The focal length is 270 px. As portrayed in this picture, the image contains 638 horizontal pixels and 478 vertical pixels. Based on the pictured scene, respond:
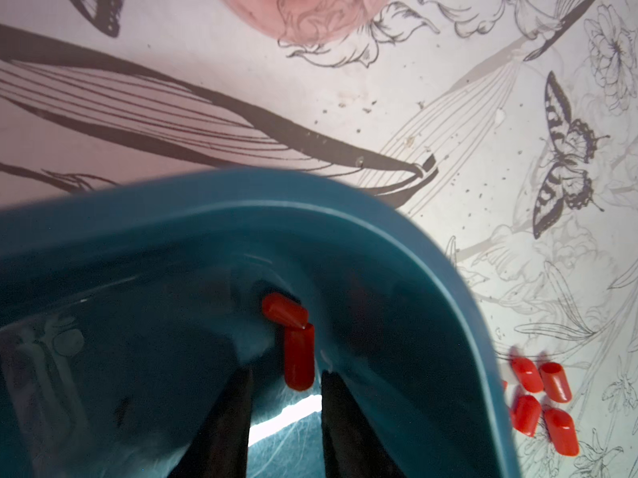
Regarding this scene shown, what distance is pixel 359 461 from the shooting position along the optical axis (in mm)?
63

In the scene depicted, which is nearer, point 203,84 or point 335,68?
point 203,84

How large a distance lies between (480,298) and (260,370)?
11.4cm

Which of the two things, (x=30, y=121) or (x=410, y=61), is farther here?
(x=410, y=61)

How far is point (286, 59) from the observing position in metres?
0.100

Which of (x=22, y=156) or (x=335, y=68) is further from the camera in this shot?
(x=335, y=68)

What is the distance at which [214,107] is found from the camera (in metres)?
0.090

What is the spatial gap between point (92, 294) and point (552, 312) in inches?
8.74

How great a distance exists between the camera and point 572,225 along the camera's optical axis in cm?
17.4

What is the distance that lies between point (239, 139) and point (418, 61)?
0.089 metres

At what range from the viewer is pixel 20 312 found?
0.221 ft

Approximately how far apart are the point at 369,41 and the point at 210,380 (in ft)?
0.458

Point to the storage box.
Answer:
(166, 231)

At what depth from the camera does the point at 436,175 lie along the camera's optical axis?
0.132 meters

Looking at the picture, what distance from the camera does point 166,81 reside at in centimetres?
8.4

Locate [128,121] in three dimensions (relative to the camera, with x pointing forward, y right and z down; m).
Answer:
(0.079, -0.061, -0.035)

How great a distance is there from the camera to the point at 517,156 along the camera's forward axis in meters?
0.154

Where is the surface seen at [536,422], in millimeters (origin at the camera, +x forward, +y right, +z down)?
(154, 110, 88)
